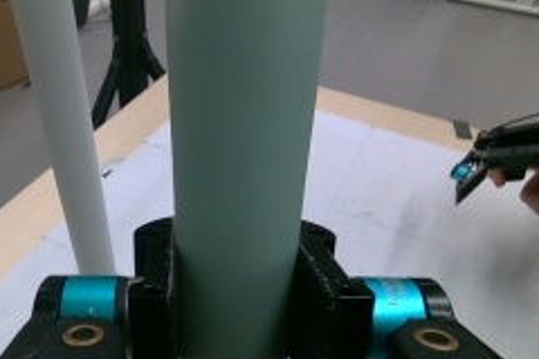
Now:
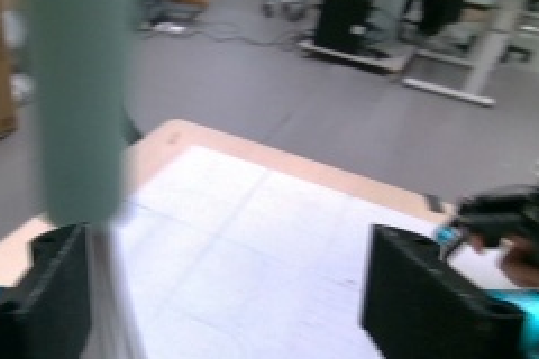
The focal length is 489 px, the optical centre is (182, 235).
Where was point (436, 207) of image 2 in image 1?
[465, 133]
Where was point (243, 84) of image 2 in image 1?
hidden
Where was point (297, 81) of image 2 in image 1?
[330, 4]
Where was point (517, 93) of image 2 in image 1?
out of view
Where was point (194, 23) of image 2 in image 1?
out of view
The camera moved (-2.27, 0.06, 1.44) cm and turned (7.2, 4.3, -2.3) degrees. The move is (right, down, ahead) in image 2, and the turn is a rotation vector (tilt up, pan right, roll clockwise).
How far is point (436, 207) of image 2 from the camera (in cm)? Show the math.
Same point in image 1: (465, 133)
Lens distortion: small
With the camera's turn undone = (465, 133) rotated by (-7.2, -4.3, 2.3) degrees = (416, 209)
Disparity in x = 416 − 436 = -20 px
Pixels from centre = 416 − 182 = 234 px
Depth = (focal length × move right − pixels from centre × move ahead) / disparity = (489 × (-2.27) − 234 × 1.44) / (-20) = (-1110.03 − 336.96) / (-20) = -1446.99 / (-20) = 72.3 cm
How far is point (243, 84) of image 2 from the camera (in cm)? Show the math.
Same point in image 1: hidden, so can't triangulate
Depth by eye ≈ 272.2 cm
